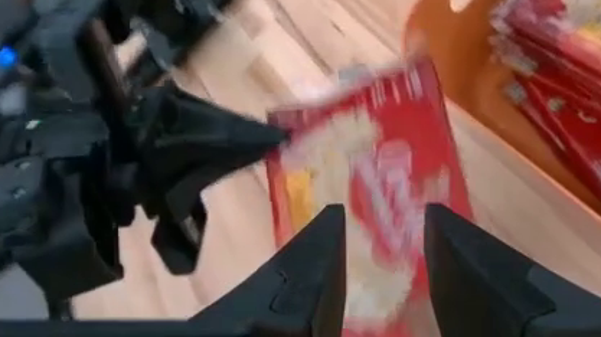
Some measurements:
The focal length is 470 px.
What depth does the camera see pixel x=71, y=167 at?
That's 25.4 centimeters.
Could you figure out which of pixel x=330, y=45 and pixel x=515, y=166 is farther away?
It's pixel x=330, y=45.
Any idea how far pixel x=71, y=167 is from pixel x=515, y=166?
Around 31.8 centimeters.
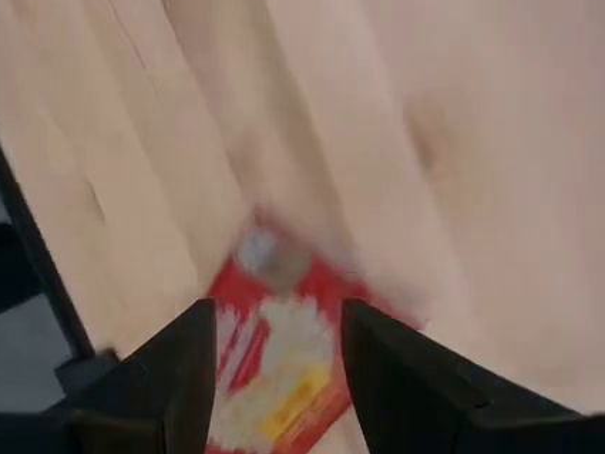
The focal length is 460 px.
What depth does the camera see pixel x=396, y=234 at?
That's 23.8 centimeters.
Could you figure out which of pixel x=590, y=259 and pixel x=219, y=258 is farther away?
It's pixel x=219, y=258.
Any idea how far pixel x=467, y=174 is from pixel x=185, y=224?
Around 15.0 centimeters.
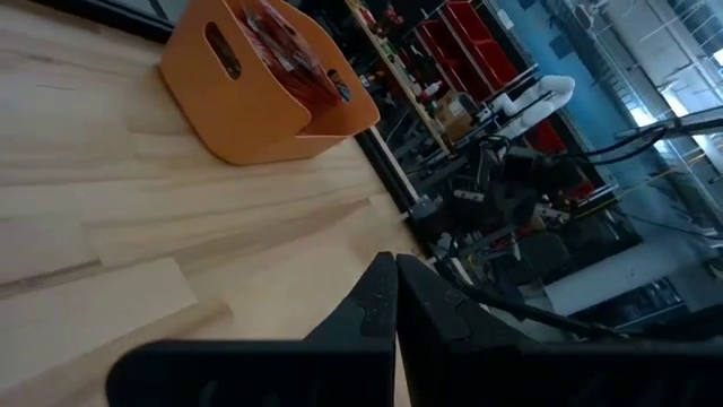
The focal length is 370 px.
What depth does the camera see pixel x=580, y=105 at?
That's 381.6 centimeters.
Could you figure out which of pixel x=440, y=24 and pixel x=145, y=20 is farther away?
It's pixel x=440, y=24.
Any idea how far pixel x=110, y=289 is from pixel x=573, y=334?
Around 77.1 centimeters.
